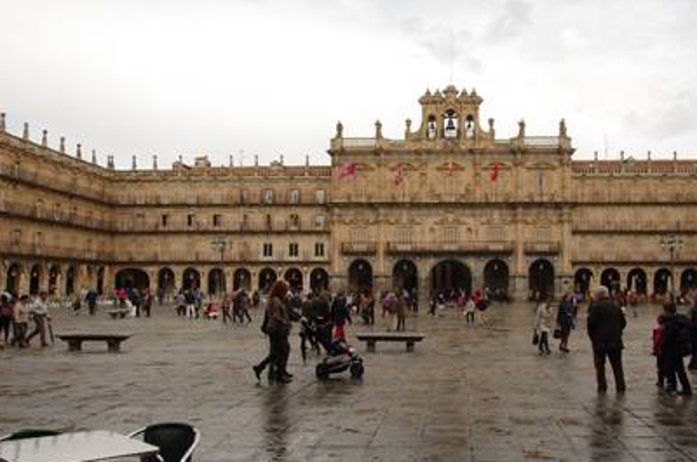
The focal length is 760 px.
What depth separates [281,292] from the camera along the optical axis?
10299 millimetres

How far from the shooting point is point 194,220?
61.2 metres

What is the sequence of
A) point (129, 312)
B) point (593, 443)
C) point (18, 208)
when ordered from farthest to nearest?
point (18, 208), point (129, 312), point (593, 443)

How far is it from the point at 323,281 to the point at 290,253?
131 inches

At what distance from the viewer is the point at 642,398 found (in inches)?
335

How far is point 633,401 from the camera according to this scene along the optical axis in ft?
27.0

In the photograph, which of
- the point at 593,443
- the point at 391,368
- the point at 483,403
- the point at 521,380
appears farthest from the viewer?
the point at 391,368

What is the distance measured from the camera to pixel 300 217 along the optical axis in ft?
196

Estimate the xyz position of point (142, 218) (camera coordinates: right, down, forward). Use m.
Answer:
(-15.64, -0.83, 61.75)

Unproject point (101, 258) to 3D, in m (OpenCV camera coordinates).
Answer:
(-17.94, 2.19, 59.46)

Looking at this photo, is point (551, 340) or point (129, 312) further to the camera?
point (129, 312)

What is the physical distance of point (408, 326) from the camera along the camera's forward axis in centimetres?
2530

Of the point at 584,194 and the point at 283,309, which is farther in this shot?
the point at 584,194

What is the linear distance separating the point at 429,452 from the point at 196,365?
7.80 metres

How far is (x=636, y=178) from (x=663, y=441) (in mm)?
51748

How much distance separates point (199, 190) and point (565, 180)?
92.9 ft

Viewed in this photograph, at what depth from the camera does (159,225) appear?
61305 mm

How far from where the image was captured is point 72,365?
13.3 m

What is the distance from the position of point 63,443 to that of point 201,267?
57202mm

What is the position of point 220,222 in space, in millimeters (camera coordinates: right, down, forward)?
(-9629, -580, 60894)

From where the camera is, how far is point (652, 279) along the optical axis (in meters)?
52.6

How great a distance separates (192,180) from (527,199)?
87.1 feet

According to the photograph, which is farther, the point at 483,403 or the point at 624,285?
the point at 624,285
